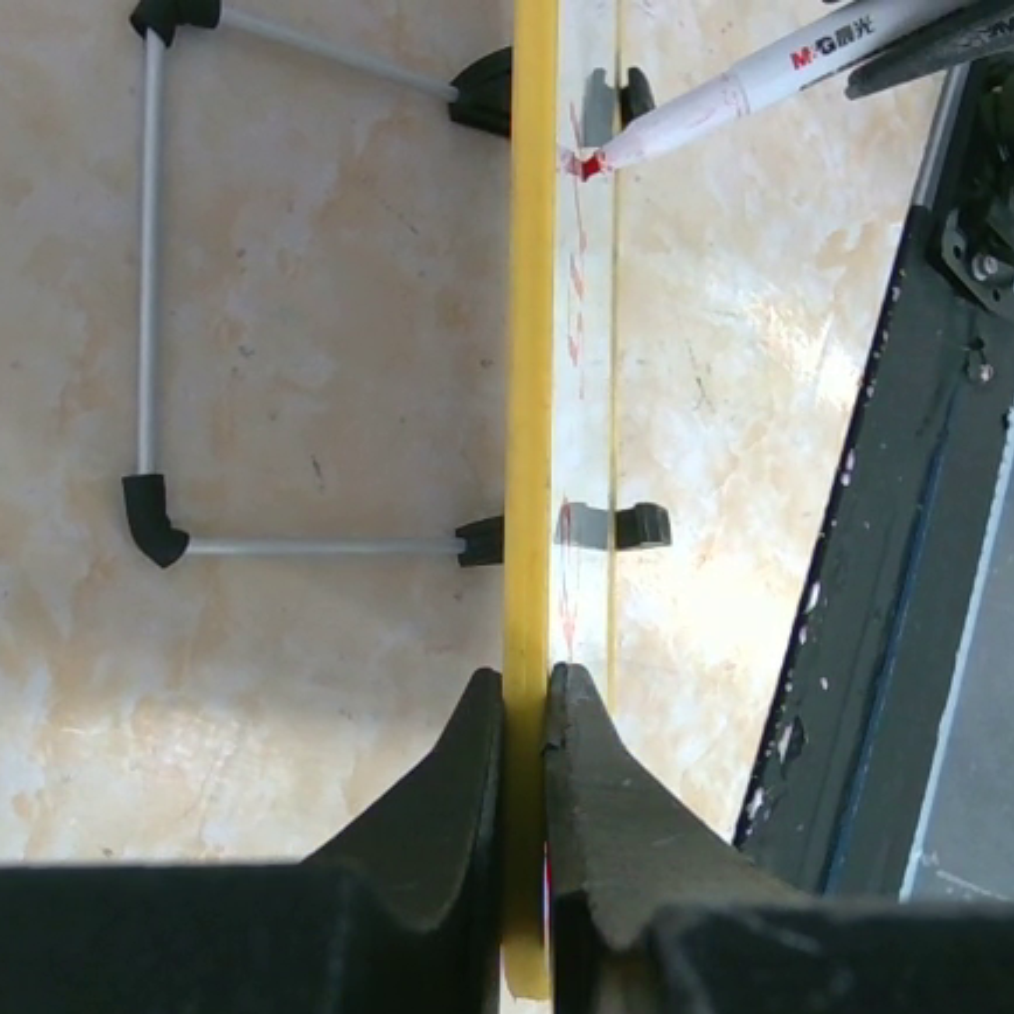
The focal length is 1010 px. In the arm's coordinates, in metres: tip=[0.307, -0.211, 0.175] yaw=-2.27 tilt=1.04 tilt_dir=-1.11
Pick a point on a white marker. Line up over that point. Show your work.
White marker: at (832, 45)
Where the gripper would land: (199, 646)
Offset right in the image ≈ 0.059 m
Offset up in the image ≈ 0.113 m
Image right, in the arm's axes = (cos(yaw), sin(yaw)) = (cos(-2.27), sin(-2.27)) = (-0.644, -0.765)
Image up, in the arm's axes = (-sin(yaw), cos(yaw)) = (0.765, -0.644)
Move = offset right · image right + offset up · image up = 0.059 · (-0.644, -0.765) + 0.113 · (0.765, -0.644) = (0.048, -0.118) m
Target = tip + move = (0.307, -0.211) + (0.048, -0.118) = (0.355, -0.329) m
Length of the move = √(0.048² + (-0.118)²) = 0.127 m
Lined up before moving (within 0.02 m)? 0.127 ≥ 0.02, so no
